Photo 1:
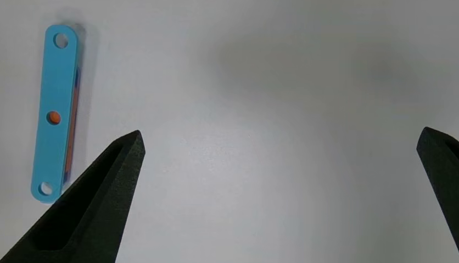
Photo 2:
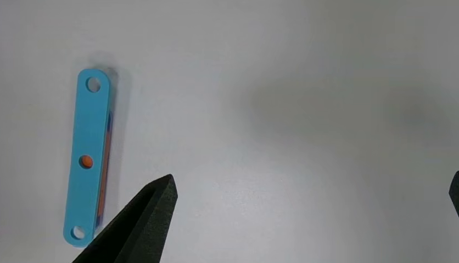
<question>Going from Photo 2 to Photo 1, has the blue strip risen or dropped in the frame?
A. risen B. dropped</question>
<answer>A</answer>
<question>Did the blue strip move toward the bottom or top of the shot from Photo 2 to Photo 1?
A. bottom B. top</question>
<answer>B</answer>
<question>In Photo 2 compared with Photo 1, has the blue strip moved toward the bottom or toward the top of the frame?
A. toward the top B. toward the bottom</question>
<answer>B</answer>
